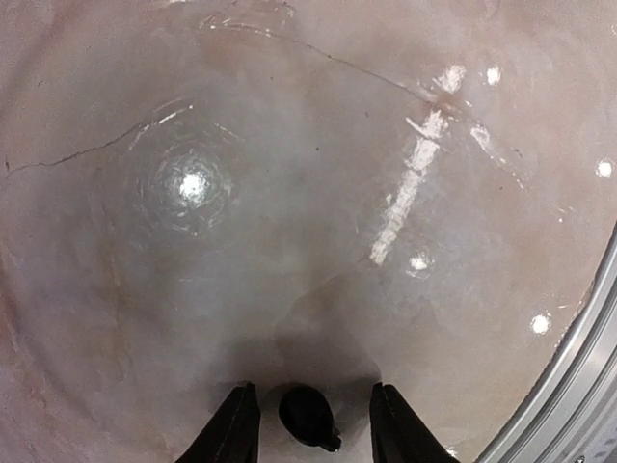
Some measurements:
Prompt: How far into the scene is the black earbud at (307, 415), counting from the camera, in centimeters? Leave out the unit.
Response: 9.2

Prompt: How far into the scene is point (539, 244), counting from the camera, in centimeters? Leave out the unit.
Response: 9.0

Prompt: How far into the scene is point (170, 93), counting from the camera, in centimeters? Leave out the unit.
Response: 7.5

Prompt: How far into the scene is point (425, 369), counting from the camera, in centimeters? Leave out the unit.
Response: 9.7

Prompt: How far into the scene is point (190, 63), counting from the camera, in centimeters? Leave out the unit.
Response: 7.4

